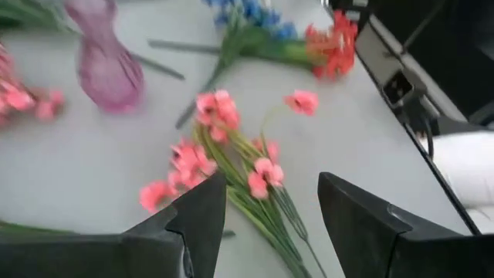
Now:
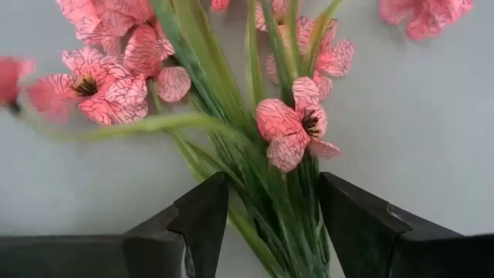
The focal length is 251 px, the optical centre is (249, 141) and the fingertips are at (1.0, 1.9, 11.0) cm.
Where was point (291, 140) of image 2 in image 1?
[259, 185]
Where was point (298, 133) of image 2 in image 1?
[262, 182]
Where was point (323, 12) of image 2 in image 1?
[260, 132]
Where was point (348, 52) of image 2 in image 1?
[278, 149]
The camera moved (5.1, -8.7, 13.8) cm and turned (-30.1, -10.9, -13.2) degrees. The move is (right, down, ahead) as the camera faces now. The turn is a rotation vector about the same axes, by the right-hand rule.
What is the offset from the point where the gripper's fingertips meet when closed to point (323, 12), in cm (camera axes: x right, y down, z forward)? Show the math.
Same point in image 1: (260, 132)
Lens distortion: small, but there's too little parallax to triangulate reliably
Depth by eye ≈ 11.2 cm
Right of the camera = (x - centre x) × depth / focal length = (323 - 249) × 11.2 / 251 = 3.3 cm
Down from the camera = (y - centre y) × depth / focal length = (12 - 141) × 11.2 / 251 = -5.8 cm
Offset = (right, down, depth) - fingertips = (3.3, -5.8, 11.2) - (1.0, 1.9, 11.0) = (2.3, -7.7, 0.2) cm
Between the fingers? no
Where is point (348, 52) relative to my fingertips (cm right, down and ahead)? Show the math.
Same point in image 1: (278, 149)
Lens distortion: small, but there's too little parallax to triangulate reliably
Depth by eye ≈ 11.0 cm
Right of the camera = (x - centre x) × depth / focal length = (348 - 249) × 11.0 / 251 = 4.3 cm
Down from the camera = (y - centre y) × depth / focal length = (52 - 141) × 11.0 / 251 = -3.9 cm
Offset = (right, down, depth) - fingertips = (4.3, -3.9, 11.0) - (1.0, 1.9, 11.0) = (3.3, -5.8, 0.0) cm
Between the fingers? no
